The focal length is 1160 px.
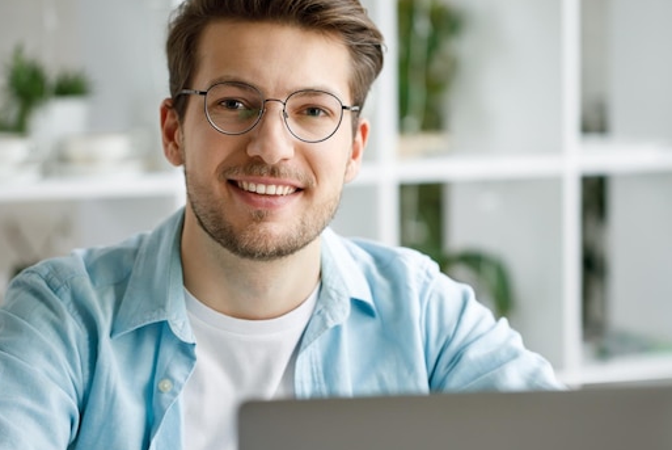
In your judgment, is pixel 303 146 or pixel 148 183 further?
pixel 148 183

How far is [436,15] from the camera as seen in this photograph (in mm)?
3378

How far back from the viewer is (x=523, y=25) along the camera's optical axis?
3.29m

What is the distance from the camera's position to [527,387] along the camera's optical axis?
1.67m

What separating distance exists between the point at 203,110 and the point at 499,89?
177 cm

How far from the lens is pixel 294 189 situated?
173 cm

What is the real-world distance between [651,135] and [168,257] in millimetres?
2182

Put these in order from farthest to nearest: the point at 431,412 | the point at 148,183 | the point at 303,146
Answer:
the point at 148,183 → the point at 303,146 → the point at 431,412

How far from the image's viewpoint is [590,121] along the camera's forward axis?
3612mm

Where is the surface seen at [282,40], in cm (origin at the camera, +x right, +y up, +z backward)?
(-8, 27, -171)

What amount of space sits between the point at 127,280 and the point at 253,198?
23 centimetres

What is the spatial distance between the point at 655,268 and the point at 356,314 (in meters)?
2.05

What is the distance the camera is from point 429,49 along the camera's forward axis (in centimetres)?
335

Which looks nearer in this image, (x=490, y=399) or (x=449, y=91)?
(x=490, y=399)

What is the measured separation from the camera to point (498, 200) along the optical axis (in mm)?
3430

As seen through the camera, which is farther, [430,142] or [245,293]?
[430,142]

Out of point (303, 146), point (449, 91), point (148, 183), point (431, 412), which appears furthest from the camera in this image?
point (449, 91)

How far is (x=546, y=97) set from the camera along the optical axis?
10.6ft

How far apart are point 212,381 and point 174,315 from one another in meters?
0.11

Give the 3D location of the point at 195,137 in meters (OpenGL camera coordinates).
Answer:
(-0.21, 0.13, -1.74)

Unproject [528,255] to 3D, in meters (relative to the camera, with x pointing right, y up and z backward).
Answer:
(0.56, -0.09, -3.37)

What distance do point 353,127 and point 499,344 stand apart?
409mm

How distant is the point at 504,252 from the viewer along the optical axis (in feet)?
11.2
